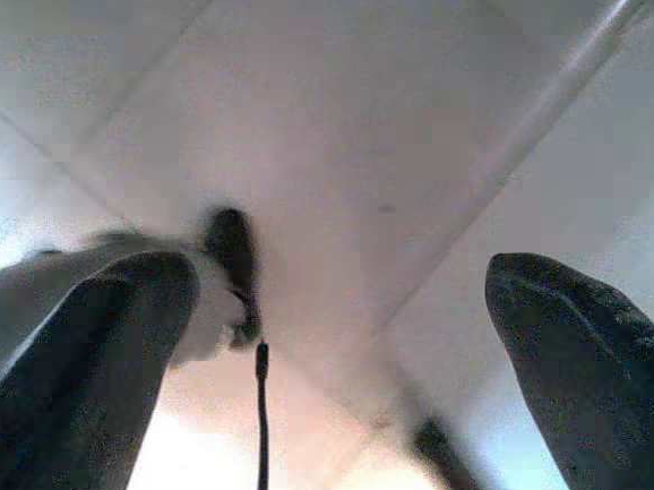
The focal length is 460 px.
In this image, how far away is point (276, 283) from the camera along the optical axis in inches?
26.78

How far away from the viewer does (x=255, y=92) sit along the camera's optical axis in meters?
0.632

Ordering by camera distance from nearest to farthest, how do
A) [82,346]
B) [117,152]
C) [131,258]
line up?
[82,346], [131,258], [117,152]

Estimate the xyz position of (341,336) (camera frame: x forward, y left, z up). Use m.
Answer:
(0.700, -0.021, -0.138)

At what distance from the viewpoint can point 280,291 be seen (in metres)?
0.685

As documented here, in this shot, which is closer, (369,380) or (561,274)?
(561,274)

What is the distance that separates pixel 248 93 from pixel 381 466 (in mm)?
587

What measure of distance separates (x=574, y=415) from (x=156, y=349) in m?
0.074

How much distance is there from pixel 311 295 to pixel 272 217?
13.4 centimetres

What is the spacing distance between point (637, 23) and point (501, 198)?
0.992ft

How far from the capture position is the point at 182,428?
687 mm

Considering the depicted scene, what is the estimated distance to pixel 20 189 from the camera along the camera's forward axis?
24.82 inches

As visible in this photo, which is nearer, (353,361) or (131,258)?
(131,258)

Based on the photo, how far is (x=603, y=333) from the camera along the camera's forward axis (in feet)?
0.221

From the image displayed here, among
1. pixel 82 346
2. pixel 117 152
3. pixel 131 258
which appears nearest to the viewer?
pixel 82 346

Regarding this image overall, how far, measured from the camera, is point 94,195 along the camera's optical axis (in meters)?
0.633

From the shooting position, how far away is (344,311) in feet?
2.296

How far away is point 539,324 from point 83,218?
673 millimetres

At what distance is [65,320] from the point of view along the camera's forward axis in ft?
0.223

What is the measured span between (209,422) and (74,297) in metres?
0.674

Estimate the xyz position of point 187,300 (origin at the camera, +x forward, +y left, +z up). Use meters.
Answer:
(0.104, 0.032, -0.012)

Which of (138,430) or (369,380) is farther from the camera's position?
(369,380)

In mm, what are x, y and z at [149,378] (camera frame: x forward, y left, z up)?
(84, 32, -24)
